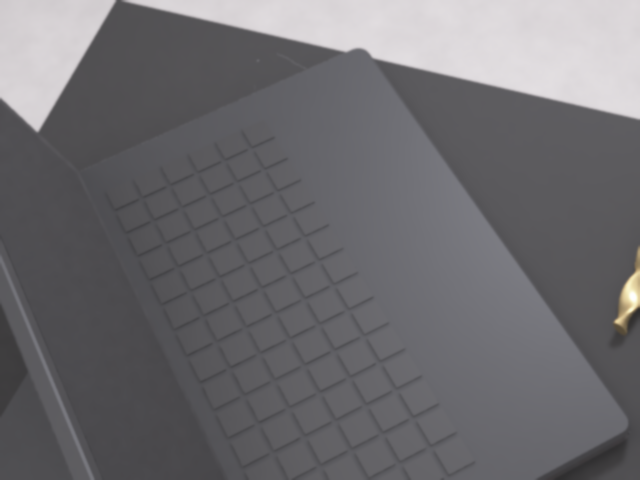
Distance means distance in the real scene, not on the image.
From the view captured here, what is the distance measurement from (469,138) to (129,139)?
0.735 feet

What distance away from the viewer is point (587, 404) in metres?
0.615

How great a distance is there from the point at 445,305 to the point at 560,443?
10.3 cm

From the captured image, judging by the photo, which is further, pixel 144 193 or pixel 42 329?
pixel 144 193

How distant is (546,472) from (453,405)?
0.200 ft

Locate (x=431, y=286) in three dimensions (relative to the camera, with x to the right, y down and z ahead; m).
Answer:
(0.065, 0.027, 0.660)

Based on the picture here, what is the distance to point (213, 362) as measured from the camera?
0.645 meters

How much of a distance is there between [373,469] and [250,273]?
0.468 feet

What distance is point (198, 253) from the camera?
0.683m

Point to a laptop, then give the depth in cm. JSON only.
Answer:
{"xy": [286, 302], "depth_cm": 66.1}

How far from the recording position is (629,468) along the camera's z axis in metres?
0.609

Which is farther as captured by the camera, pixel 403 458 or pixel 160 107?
pixel 160 107

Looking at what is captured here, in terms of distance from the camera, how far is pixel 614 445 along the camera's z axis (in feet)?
2.004

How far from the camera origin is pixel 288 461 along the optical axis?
0.610 m

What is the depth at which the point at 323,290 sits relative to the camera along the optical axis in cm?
66.4

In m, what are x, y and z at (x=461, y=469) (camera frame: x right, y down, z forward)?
(0.075, 0.122, 0.602)

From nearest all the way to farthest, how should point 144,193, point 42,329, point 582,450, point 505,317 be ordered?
point 42,329 < point 582,450 < point 505,317 < point 144,193

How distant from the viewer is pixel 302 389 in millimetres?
632
